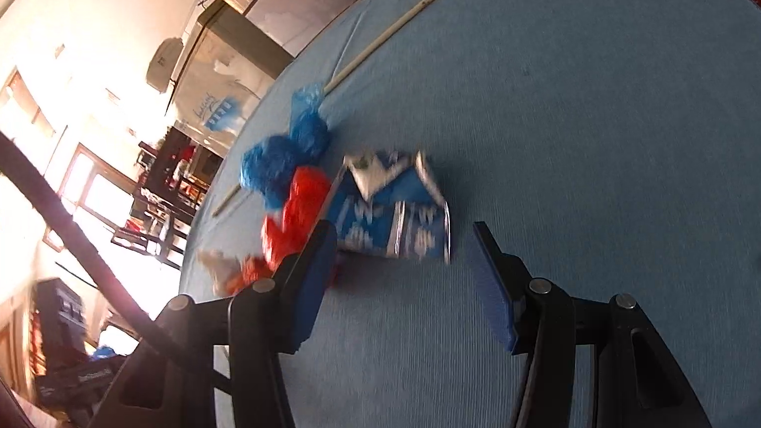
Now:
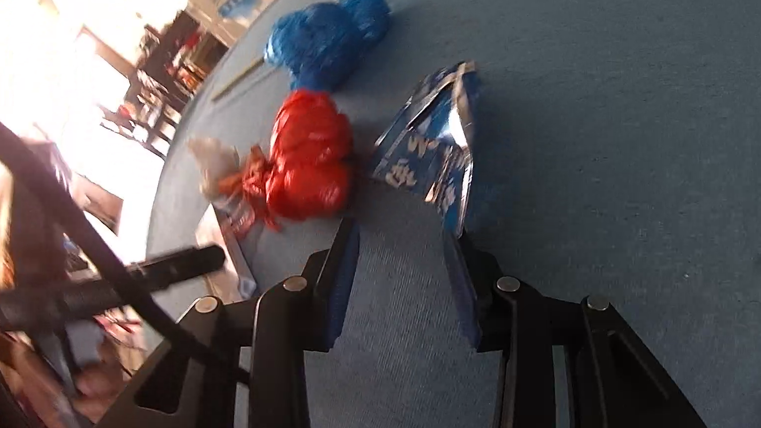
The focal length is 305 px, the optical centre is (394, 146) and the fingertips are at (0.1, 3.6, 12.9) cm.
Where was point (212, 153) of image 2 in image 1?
[218, 261]
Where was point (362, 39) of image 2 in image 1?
[309, 157]
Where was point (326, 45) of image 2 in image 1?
[280, 170]
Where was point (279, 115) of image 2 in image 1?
[263, 226]
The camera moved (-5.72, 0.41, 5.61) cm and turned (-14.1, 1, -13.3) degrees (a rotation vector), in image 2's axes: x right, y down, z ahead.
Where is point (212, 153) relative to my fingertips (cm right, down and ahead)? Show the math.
Same point in image 1: (218, 261)
Lens distortion: too large to triangulate
Estimated depth ≈ 23.9 cm
Right of the camera ≈ -16.4 cm
Down from the camera ≈ 0.7 cm
Offset = (right, down, depth) - fingertips = (-16.4, 0.7, 23.9) - (0.1, 3.6, 12.9) = (-16.5, -2.9, 11.0) cm
Would the fingertips close on that exact spot? no
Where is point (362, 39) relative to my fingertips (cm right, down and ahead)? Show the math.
Same point in image 1: (309, 157)
Lens distortion: small
Corrected for the turn = (309, 157) rotated by (14.1, -1, 13.3) degrees = (309, 60)
Parallax in x = 309 - 362 = -53 px
Pixels from centre = 309 - 394 = -85 px
Depth = (focal length · move right - pixels from centre · move ahead) / parallax = (305 · (-5.72) - (-85) · 5.61) / (-53) = (-1744.6 - (-476.85)) / (-53) = -1267.75 / (-53) = 23.9 cm
Right of the camera ≈ -2.6 cm
Down from the camera ≈ -8.7 cm
Offset = (right, down, depth) - fingertips = (-2.6, -8.7, 23.9) - (0.1, 3.6, 12.9) = (-2.7, -12.3, 11.0) cm
Would the fingertips close on that exact spot? no
